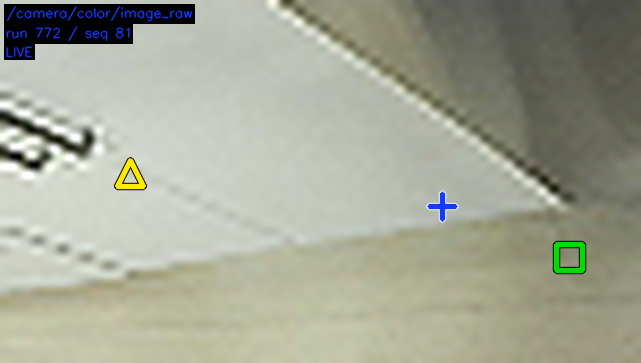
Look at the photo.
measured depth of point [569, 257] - 106.2cm
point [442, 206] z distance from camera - 104.9cm
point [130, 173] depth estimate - 108.0cm
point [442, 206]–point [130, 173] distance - 44.0cm
